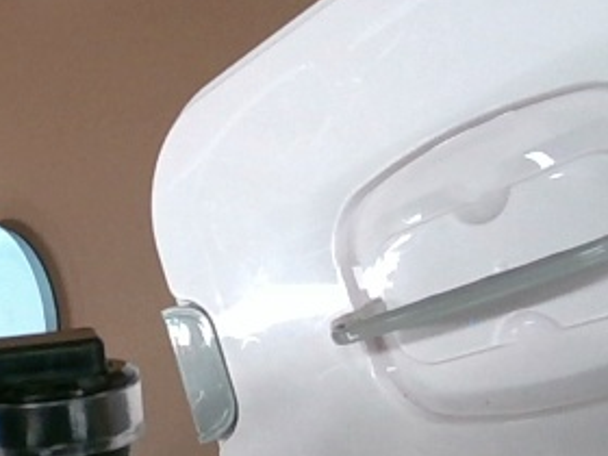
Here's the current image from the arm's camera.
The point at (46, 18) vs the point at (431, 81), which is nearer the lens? the point at (431, 81)
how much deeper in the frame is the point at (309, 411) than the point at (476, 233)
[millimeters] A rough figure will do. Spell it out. forty-nine millimetres
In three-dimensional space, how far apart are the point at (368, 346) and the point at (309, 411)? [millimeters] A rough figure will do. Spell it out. forty-two millimetres
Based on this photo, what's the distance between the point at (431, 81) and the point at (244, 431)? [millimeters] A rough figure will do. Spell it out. one hundred seventy millimetres
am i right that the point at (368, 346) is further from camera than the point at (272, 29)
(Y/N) N
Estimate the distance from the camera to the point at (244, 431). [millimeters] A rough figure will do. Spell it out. three hundred seventy-one millimetres
